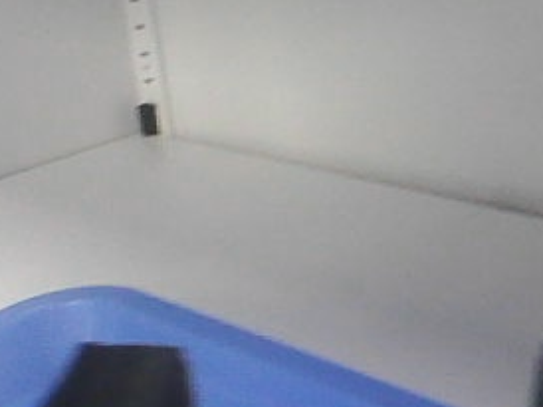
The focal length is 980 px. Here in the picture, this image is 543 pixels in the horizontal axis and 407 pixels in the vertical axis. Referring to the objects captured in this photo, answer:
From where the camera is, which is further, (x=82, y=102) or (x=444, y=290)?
(x=82, y=102)

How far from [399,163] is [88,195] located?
192 mm

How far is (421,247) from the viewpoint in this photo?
0.471 meters

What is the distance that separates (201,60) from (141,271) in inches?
8.54

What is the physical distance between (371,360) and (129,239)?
19.5 cm

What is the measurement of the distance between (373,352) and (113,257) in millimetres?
177

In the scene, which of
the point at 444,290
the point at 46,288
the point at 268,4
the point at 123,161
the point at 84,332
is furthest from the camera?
the point at 123,161

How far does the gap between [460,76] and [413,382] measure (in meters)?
0.200

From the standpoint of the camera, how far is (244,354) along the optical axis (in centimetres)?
33.6

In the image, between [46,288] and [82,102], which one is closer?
[46,288]

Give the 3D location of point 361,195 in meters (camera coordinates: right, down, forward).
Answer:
(0.050, -0.004, 0.547)

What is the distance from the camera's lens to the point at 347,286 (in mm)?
443

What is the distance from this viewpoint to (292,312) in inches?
16.75

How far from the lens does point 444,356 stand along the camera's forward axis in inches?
14.75

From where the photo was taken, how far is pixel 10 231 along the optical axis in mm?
568

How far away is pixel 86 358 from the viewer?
108 mm

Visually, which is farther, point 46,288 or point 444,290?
point 46,288

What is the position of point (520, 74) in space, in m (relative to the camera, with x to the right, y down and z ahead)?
(0.123, -0.064, 0.475)

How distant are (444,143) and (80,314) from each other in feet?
0.744

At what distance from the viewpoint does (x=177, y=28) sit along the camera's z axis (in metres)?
0.673

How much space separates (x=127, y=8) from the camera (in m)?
0.695

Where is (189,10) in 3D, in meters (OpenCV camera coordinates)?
(-0.055, -0.129, 0.657)

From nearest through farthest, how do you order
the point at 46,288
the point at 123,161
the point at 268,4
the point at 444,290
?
the point at 444,290
the point at 46,288
the point at 268,4
the point at 123,161
